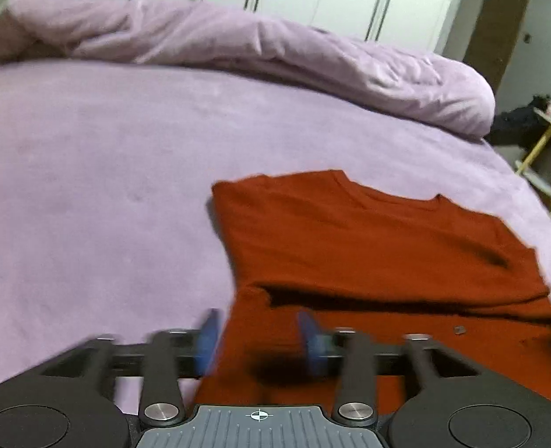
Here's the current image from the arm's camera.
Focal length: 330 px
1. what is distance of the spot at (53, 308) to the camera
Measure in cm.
It's 21 cm away.
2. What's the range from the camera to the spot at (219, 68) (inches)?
Maybe 32 in.
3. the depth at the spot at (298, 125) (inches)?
23 in from the camera.
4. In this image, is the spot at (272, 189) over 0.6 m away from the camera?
no
